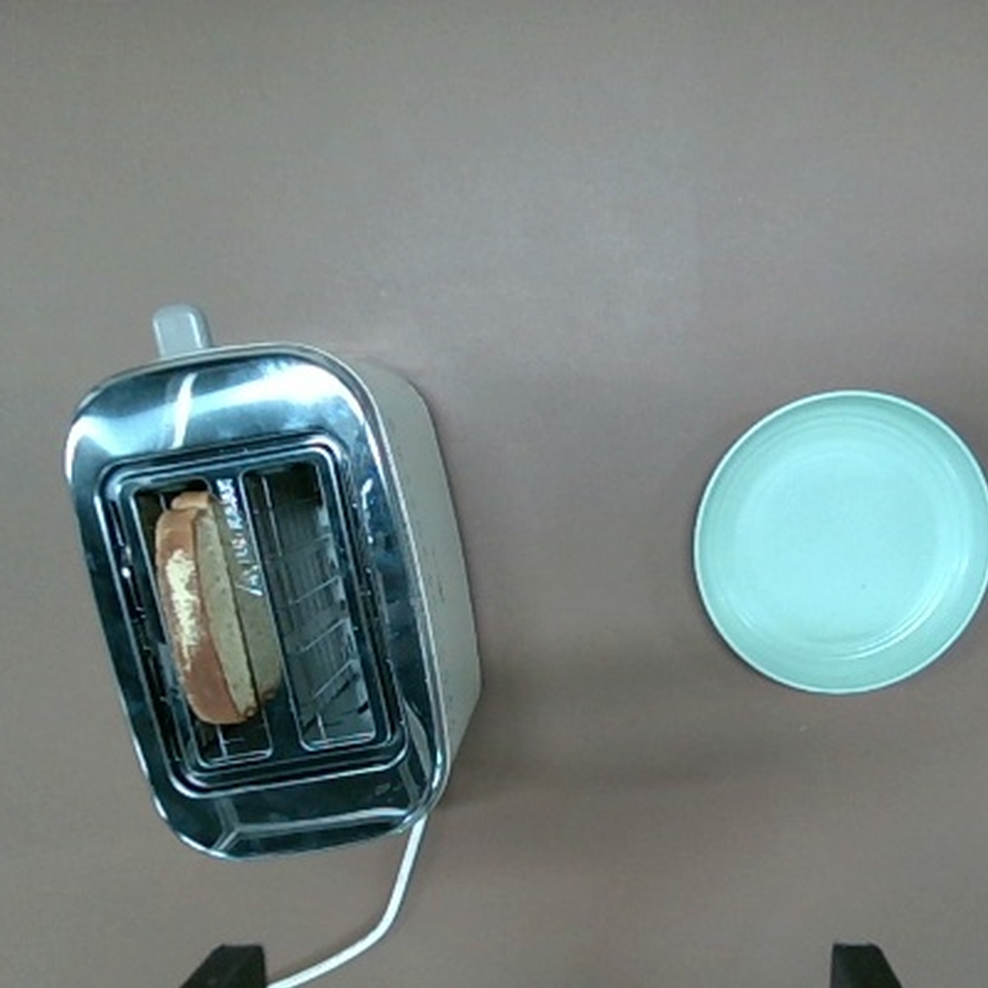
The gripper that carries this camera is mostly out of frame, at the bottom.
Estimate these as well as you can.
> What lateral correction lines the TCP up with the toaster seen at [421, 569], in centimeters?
8.4 to the left
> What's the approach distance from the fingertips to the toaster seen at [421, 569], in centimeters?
31.2
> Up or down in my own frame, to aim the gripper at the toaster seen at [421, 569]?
up
